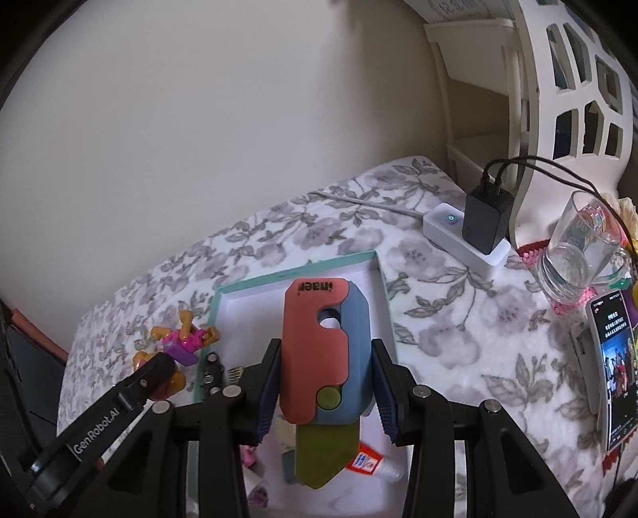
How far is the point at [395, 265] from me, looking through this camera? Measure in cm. 30 cm
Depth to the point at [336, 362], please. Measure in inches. 4 in
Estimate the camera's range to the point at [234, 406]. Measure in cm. 7 cm
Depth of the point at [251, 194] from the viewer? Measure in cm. 47 cm
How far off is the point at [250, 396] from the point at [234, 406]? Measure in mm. 7 mm
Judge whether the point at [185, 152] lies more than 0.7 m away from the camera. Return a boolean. false
